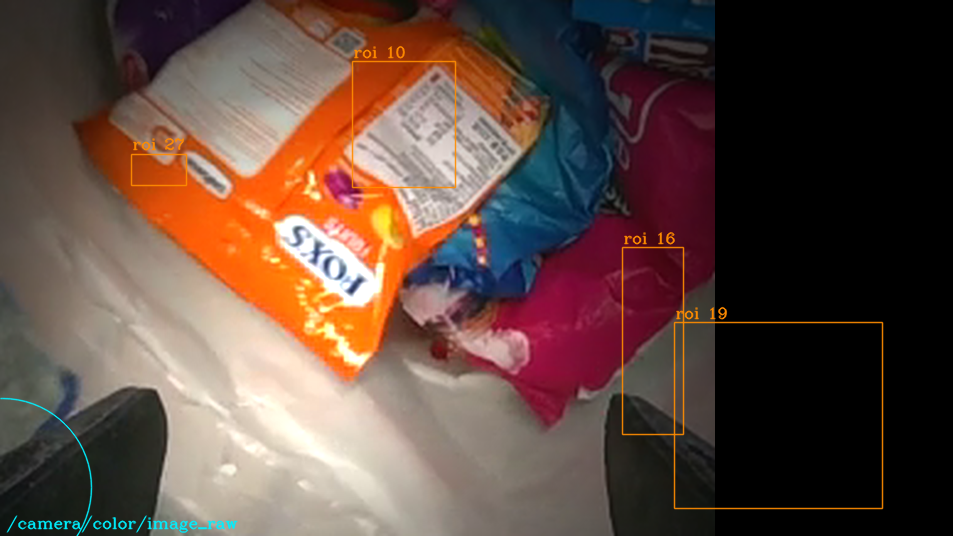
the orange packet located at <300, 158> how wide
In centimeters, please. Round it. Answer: 12 centimeters
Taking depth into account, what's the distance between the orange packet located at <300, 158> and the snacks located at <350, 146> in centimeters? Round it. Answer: 2 centimeters
